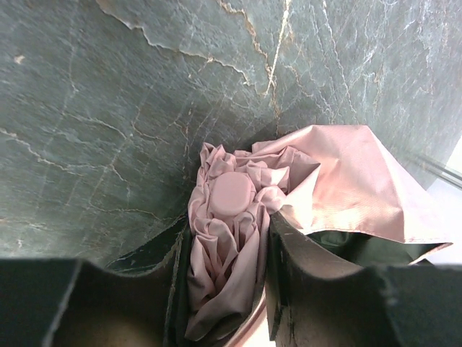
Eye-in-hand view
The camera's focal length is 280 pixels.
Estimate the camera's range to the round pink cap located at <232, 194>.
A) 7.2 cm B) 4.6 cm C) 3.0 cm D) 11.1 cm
D

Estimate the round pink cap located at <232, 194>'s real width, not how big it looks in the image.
1.5 cm

